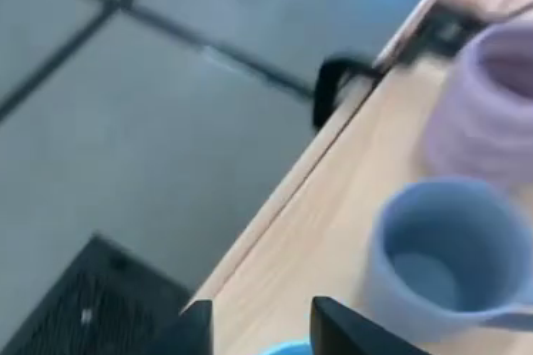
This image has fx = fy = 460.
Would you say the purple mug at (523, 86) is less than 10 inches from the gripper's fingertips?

no

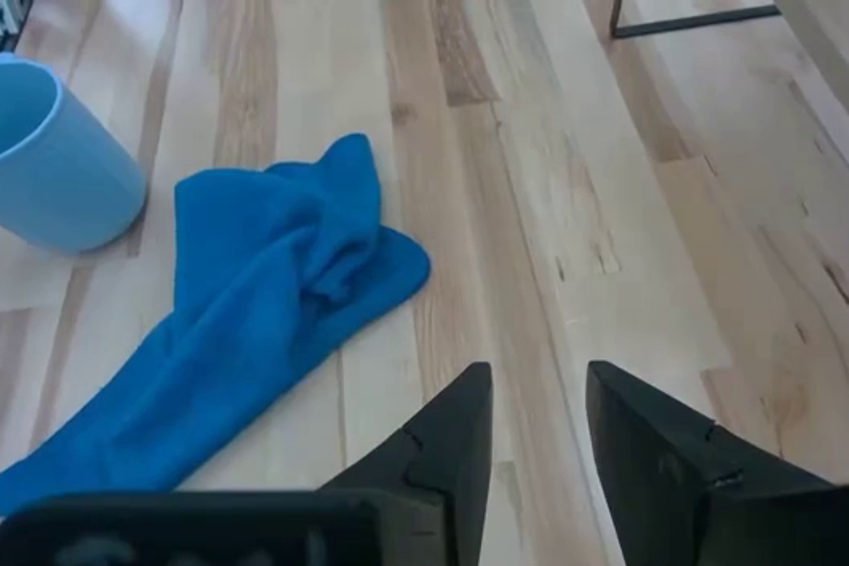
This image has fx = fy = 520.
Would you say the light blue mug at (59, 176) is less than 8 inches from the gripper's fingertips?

no

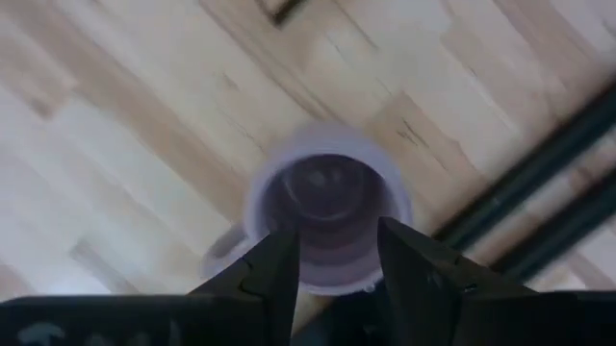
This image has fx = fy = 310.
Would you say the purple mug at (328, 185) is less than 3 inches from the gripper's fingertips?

no

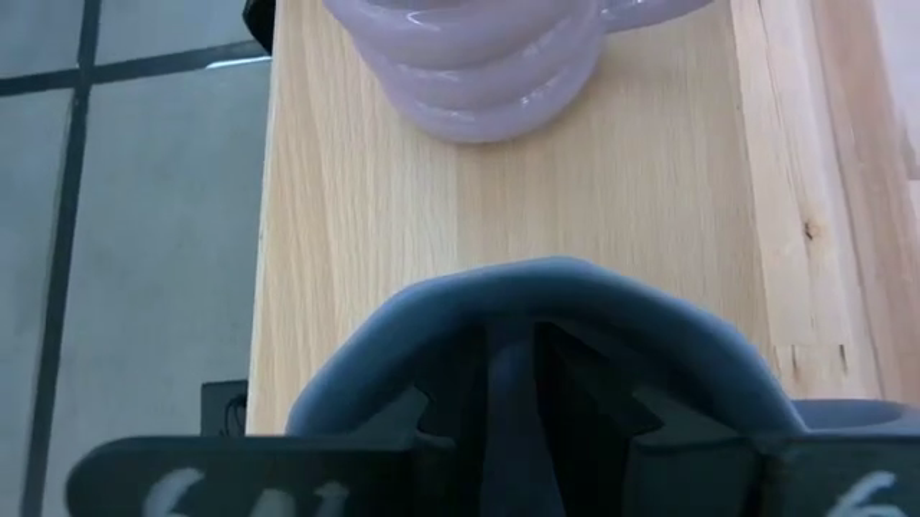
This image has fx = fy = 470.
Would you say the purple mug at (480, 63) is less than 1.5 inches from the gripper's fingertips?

no

